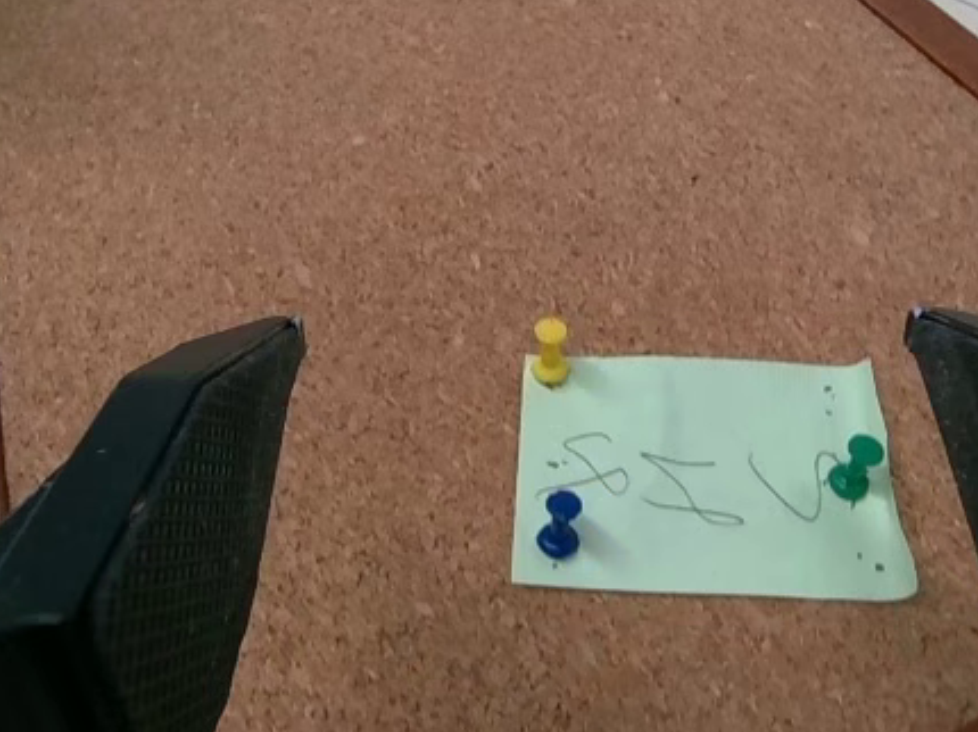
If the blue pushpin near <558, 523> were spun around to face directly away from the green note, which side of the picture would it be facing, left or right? Left.
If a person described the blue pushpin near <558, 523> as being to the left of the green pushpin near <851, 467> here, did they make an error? No.
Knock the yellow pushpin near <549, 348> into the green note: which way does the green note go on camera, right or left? Right.
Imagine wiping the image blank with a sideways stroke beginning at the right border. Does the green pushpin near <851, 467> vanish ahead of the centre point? Yes.
